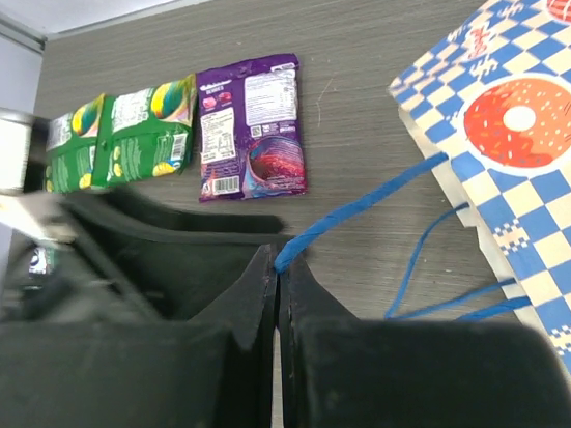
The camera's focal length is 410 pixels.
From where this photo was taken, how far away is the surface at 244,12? Roughly 51.5 cm
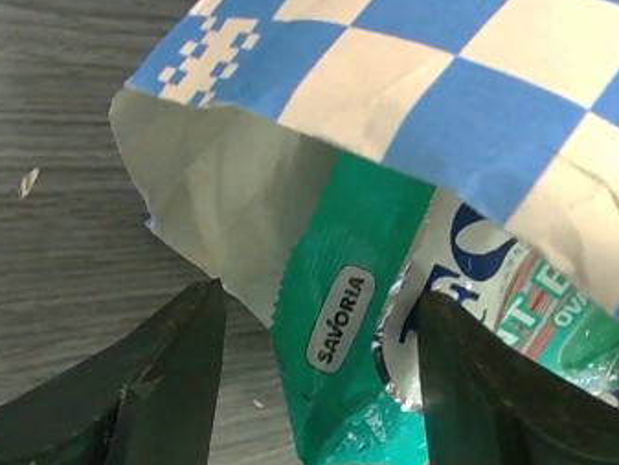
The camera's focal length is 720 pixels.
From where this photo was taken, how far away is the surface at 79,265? Roughly 15.0 cm
